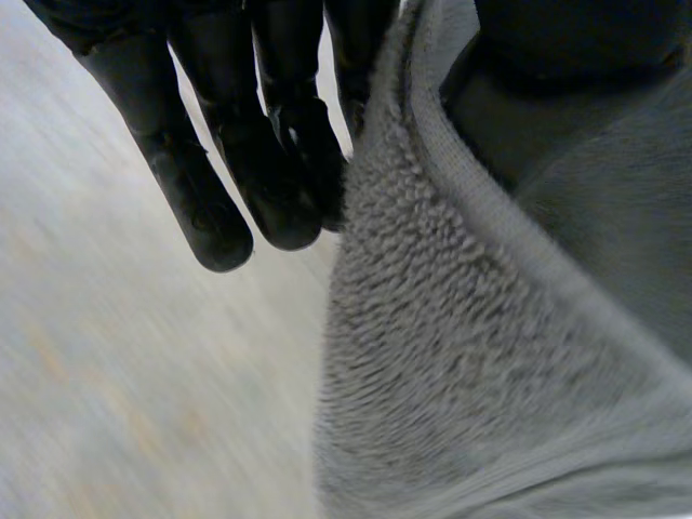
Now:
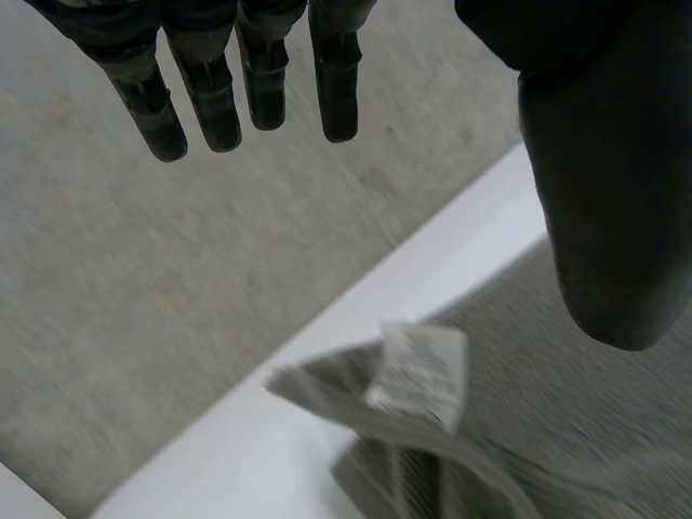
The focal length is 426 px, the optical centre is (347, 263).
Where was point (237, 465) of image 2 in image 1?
out of view
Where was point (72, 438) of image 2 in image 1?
out of view
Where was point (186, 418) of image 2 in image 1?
out of view
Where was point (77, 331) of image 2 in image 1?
out of view
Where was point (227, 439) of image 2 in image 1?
out of view
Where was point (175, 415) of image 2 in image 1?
out of view
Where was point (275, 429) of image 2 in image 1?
out of view
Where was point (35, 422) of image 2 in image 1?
out of view
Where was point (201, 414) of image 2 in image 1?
out of view
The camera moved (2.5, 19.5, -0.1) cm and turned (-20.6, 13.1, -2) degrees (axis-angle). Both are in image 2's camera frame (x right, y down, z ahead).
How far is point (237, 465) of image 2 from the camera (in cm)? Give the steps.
In image 1: out of view, so can't triangulate
Depth ≈ 40.9 cm
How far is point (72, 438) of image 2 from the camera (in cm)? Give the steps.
In image 1: out of view, so can't triangulate
Depth ≈ 53.0 cm
